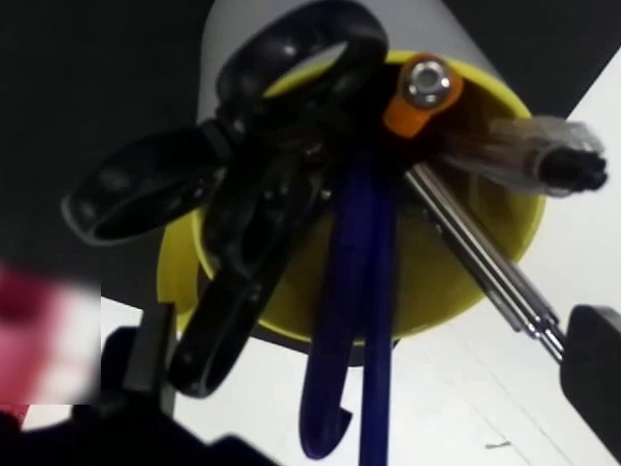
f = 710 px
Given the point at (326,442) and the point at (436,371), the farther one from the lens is the point at (436,371).
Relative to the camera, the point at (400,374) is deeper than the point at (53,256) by 56 mm.
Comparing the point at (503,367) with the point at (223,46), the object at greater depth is the point at (503,367).
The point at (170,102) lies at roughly 250 mm from the camera.
